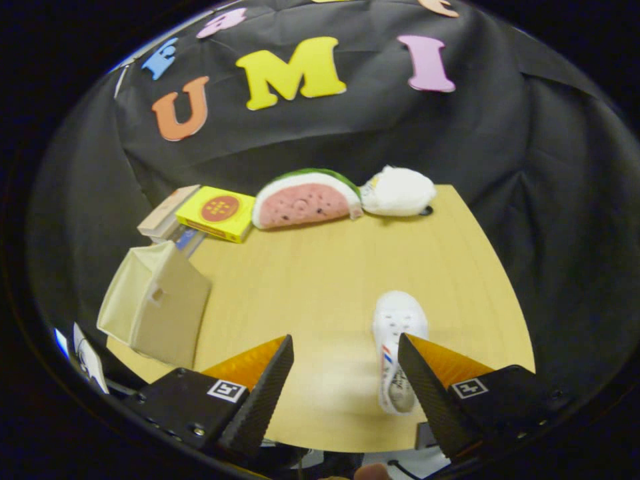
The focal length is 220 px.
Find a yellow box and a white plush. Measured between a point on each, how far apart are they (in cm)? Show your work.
Yellow box: at (217, 212), depth ≈ 55.7 cm
White plush: at (399, 191), depth ≈ 48.4 cm
Difference across the image ≈ 51.8 cm
Depth difference = 55.7 - 48.4 = 7.3 cm
Total distance = √(difference across the image² + depth difference²) = √(51.8² + 7.3²) = 52.3 cm
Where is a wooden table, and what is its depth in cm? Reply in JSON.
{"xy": [324, 267], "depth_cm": 45.5}
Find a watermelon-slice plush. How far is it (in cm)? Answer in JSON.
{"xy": [306, 199], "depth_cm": 50.9}
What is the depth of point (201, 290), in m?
0.394
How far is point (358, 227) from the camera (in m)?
0.552
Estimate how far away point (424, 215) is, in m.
0.568
